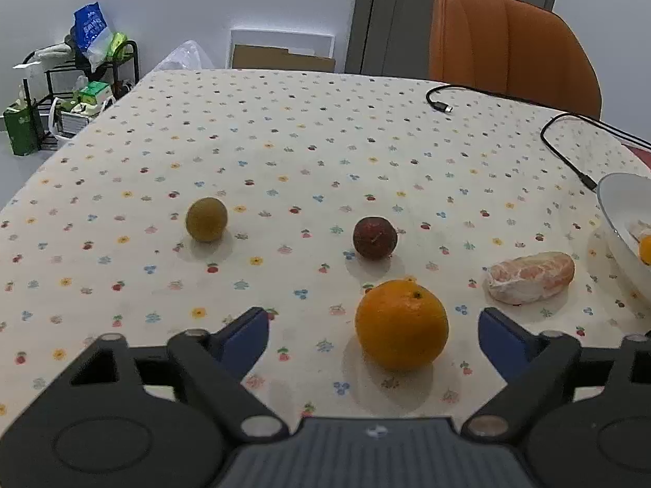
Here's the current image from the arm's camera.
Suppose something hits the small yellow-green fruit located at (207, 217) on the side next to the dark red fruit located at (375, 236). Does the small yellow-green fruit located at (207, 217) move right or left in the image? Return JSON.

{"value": "left"}

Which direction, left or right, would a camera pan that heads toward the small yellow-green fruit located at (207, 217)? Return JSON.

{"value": "left"}

